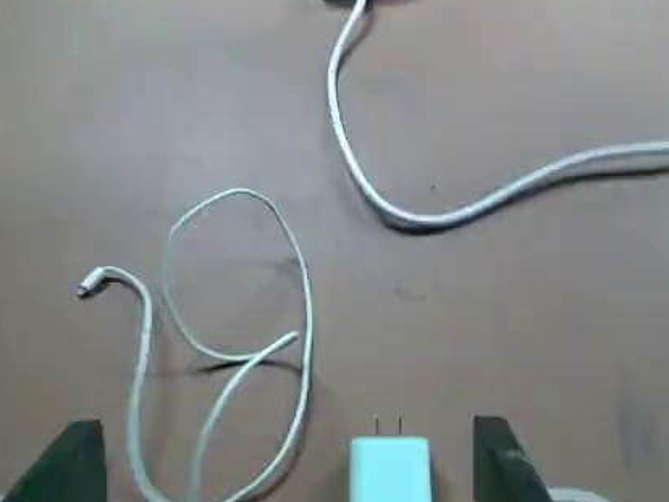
In this image, the depth of point (340, 473) is roughly 35.9 cm.
The distance of point (277, 465) from point (399, 255) is about 15.4 cm.
From where the picture was taken, point (277, 465) is about 36.3 cm away.
The range from the camera to point (492, 41) is 52.0 cm.
Point (362, 162) lies at roughly 46.9 cm from the camera.
Point (378, 420) is at a depth of 37.0 cm.
